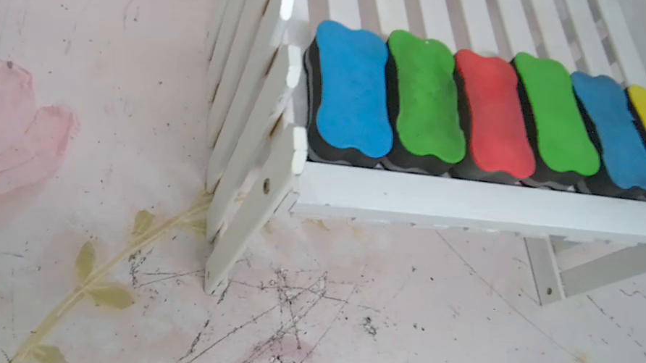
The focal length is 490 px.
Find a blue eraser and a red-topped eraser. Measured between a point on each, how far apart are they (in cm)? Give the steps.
Blue eraser: at (631, 169), depth ≈ 26.3 cm
Red-topped eraser: at (500, 158), depth ≈ 23.9 cm
Gap in the image plane ≈ 8.3 cm
Depth gap = 26.3 - 23.9 = 2.4 cm
Total distance = sqrt(gap in the image plane^2 + depth gap^2) = sqrt(8.3^2 + 2.4^2) = 8.6 cm
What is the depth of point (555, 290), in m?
0.398
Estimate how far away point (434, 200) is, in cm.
23.2
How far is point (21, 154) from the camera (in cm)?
33.4
